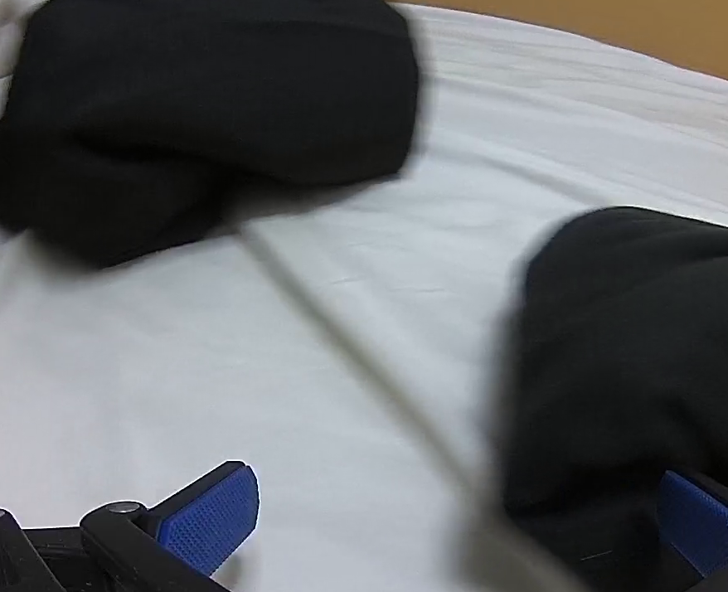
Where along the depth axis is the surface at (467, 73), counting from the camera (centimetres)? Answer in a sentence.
Along the camera's viewing axis, the surface at (467, 73) is 56.6 cm out.

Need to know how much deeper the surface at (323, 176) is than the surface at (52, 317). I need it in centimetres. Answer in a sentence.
The depth of the surface at (323, 176) minus the depth of the surface at (52, 317) comes out to 6.9 cm.

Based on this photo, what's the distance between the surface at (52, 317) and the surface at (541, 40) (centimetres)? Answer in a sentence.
Measured in 3D, the distance from the surface at (52, 317) to the surface at (541, 40) is 72.4 cm.

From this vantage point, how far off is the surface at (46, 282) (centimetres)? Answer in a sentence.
Along the camera's viewing axis, the surface at (46, 282) is 27.9 cm out.

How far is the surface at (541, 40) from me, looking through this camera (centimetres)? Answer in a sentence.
The distance between the lens and the surface at (541, 40) is 76.5 cm.

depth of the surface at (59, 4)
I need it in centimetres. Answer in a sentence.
Along the camera's viewing axis, the surface at (59, 4) is 29.9 cm out.

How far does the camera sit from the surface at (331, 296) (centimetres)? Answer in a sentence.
The estimated depth of the surface at (331, 296) from the camera is 24.9 cm.

